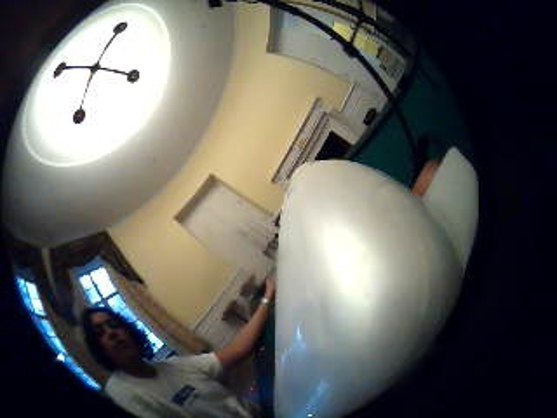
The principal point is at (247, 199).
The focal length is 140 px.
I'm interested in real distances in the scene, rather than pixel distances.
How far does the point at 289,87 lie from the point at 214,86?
2.02m

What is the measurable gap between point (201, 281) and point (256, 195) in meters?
2.27

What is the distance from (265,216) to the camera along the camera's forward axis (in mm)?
3307

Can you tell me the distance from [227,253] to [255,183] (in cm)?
176.6

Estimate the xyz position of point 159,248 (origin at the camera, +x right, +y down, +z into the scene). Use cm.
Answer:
(-187.8, 104.3, 245.8)

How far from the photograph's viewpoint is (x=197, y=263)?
2485 millimetres

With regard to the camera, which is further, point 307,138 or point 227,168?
point 227,168

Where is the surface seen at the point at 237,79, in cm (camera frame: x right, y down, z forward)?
(-25.7, -338.1, 292.3)

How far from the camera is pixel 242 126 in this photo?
315.4 centimetres

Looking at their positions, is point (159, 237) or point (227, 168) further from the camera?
point (227, 168)

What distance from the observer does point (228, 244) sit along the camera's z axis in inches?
117.22

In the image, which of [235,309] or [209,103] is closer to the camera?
[235,309]

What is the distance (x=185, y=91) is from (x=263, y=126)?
2217 mm

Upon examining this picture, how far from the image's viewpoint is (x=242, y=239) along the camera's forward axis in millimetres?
3047

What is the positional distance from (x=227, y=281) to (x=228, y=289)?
0.586ft

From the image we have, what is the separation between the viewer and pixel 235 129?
3.22m

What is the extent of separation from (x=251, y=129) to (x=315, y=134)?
1.54m

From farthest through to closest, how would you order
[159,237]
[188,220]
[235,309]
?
[188,220], [159,237], [235,309]

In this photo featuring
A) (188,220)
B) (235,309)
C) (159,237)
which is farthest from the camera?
(188,220)

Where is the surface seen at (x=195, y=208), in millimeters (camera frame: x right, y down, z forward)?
(-1331, 218, 3381)

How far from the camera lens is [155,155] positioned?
289.4 cm

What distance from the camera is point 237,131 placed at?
10.549 ft

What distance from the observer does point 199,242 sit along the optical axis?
9.114ft
